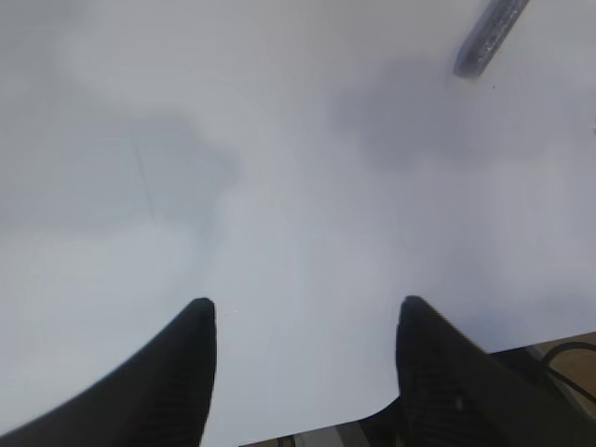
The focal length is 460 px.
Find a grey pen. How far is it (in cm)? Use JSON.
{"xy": [489, 37], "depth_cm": 27.6}
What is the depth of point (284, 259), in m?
0.275
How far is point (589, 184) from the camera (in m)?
0.298
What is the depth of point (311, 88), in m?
0.273
